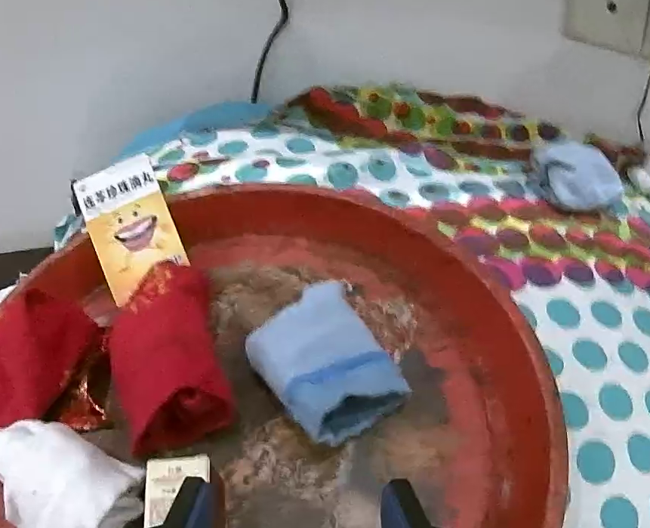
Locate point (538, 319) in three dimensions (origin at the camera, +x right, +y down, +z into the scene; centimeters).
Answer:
(13.0, 2.9, 26.0)

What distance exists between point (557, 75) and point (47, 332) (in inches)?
18.12

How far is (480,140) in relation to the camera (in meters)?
0.412

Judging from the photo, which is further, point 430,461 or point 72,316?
point 72,316

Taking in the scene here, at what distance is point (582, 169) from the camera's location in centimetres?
32.2

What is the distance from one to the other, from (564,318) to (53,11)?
0.507 meters

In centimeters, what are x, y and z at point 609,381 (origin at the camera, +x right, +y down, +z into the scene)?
(16.6, 5.9, 22.6)

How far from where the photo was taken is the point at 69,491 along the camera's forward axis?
148 mm

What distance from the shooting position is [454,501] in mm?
183

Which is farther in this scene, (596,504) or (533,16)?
(533,16)

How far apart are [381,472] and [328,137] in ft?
0.938

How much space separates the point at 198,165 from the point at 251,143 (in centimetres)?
4.8

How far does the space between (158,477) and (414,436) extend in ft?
0.395

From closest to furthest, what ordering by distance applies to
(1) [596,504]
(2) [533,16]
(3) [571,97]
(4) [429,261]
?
1. (1) [596,504]
2. (4) [429,261]
3. (2) [533,16]
4. (3) [571,97]

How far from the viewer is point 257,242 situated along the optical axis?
312 millimetres

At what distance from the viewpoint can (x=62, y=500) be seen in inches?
5.74

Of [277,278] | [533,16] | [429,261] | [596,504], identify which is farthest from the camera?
[533,16]

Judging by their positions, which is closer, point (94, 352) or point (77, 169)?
point (94, 352)

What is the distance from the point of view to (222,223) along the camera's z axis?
31.0cm

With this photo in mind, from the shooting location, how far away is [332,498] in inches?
7.36

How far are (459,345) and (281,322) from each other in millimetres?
101

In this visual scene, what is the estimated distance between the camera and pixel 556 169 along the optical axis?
327mm

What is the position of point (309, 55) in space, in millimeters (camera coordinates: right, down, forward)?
(-12, -194, 398)
